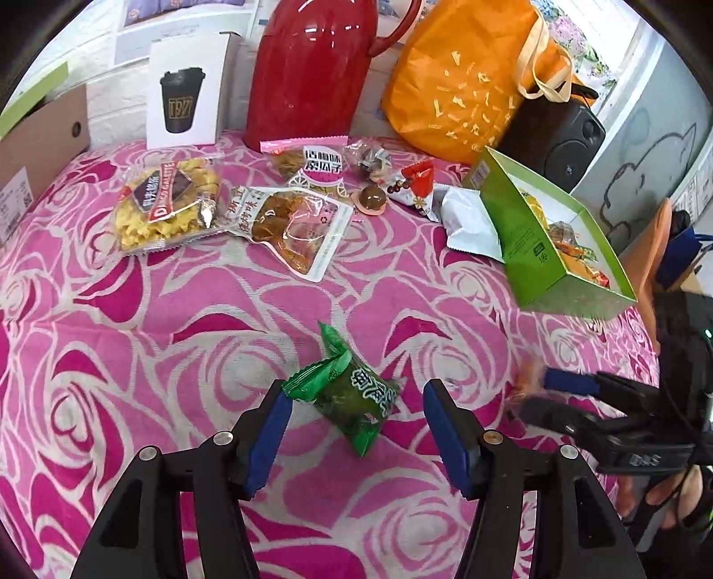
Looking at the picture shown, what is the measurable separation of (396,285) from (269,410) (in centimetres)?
13.5

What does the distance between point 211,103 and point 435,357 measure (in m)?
0.344

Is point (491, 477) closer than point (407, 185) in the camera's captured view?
Yes

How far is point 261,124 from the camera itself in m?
0.244

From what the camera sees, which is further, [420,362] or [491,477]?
[420,362]

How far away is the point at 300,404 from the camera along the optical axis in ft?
0.440

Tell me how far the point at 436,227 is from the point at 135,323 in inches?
10.62

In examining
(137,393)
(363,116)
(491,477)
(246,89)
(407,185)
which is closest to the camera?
(491,477)

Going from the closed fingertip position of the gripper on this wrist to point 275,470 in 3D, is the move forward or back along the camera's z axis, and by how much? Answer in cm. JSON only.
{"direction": "back", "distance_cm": 1.9}

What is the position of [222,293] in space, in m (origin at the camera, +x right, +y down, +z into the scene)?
(-0.083, -0.011, 0.153)

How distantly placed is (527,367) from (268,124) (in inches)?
14.11

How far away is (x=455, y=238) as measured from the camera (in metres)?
0.239

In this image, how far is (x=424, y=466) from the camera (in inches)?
5.18

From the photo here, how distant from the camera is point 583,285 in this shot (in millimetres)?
204

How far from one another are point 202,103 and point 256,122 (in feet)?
0.238

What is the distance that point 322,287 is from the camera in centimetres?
17.7

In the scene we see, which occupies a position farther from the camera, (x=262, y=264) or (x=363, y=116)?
(x=363, y=116)

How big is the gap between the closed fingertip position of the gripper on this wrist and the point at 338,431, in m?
0.028

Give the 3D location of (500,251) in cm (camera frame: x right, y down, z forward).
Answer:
(15.4, -6.5, 26.4)

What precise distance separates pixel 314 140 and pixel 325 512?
262 millimetres

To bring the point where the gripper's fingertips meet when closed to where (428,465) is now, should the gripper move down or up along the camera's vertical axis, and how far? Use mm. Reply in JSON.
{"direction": "down", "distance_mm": 51}

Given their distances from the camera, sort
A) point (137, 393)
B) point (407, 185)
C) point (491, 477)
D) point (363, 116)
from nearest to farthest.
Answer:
point (491, 477) → point (137, 393) → point (407, 185) → point (363, 116)

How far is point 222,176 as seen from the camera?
208 millimetres

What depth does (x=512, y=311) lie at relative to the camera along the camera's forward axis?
0.766 ft

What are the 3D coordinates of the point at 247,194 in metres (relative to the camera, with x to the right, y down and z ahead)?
(-0.076, -0.081, 0.166)

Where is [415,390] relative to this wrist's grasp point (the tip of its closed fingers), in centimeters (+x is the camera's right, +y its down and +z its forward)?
(3.5, 1.2, 2.8)

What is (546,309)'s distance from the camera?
24.8 cm
